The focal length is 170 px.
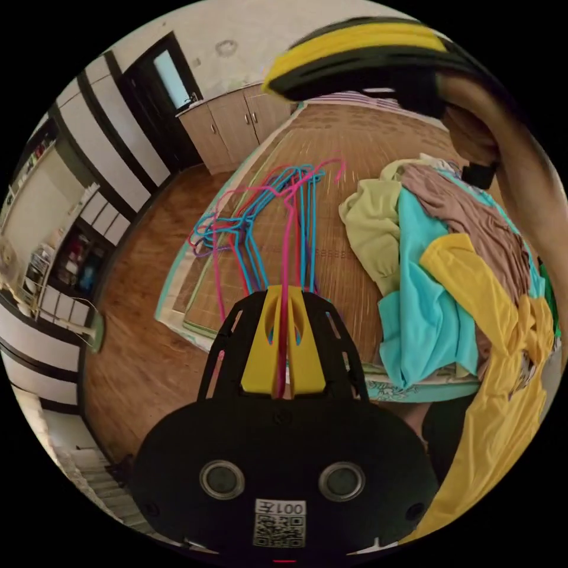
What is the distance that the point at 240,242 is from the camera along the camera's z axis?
32.4cm

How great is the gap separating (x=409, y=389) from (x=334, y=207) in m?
0.362

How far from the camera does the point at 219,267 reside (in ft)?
1.037

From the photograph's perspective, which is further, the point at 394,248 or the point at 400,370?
the point at 394,248

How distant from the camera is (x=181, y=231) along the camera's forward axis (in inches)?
51.36

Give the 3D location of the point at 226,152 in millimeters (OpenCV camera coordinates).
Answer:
(-636, -1398, 1312)

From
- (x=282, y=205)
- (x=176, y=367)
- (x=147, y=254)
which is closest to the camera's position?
(x=282, y=205)

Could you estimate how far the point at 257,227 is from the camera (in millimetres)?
343

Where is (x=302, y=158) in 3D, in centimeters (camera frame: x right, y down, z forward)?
(4.8, -43.5, 45.7)

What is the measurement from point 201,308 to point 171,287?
114 mm

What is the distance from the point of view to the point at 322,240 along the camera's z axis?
30.3 centimetres

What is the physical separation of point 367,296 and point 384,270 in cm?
5.0

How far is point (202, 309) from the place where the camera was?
289mm

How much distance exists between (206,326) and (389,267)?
0.324 metres

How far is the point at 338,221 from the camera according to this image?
316mm

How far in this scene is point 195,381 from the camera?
2.493ft

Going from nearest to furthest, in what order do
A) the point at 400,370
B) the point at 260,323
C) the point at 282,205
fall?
the point at 260,323, the point at 400,370, the point at 282,205

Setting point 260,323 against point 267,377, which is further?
point 260,323

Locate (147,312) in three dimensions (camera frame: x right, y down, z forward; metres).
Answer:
(-1.114, 0.188, 1.035)

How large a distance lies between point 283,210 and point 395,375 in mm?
368

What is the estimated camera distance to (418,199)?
0.868ft

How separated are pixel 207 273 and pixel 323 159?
493 mm

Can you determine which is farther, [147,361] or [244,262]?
[147,361]
